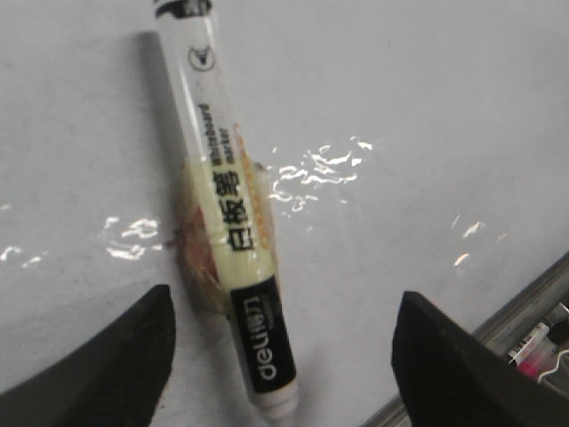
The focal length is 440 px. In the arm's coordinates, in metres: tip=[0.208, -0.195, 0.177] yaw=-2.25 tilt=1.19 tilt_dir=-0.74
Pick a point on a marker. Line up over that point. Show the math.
Marker: pixel (227, 205)
Going straight down, the gripper lands at: (280, 328)
Offset right in the image ≈ -0.019 m
Offset up in the image ≈ 0.020 m
Image right, in the arm's axes = (cos(yaw), sin(yaw)) = (cos(-2.25), sin(-2.25)) = (-0.628, -0.778)
Image up, in the arm's axes = (-sin(yaw), cos(yaw)) = (0.778, -0.628)
Move = offset right × image right + offset up × image up = -0.019 × (-0.628, -0.778) + 0.020 × (0.778, -0.628) = (0.027, 0.002) m
New position = tip + move = (0.208, -0.195) + (0.027, 0.002) = (0.235, -0.193) m
Length of the move = √(0.027² + 0.002²) = 0.027 m
Lined up to begin with (within 0.02 m)? 0.027 ≥ 0.02, so no
